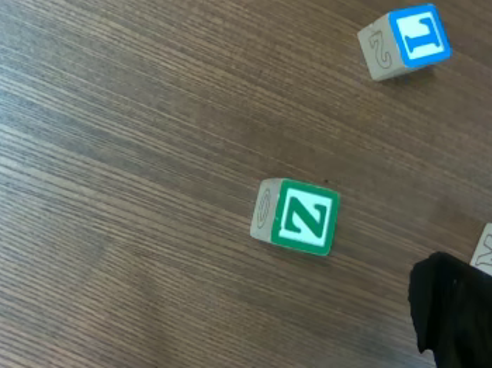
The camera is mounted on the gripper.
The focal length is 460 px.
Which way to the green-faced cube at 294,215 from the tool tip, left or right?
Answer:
Looks like right.
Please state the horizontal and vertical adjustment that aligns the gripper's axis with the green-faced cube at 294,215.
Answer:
It's 0.042 meters right and 0.060 meters down in the gripper's frame.
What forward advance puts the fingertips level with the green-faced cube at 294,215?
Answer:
Around 0.096 meters forward.
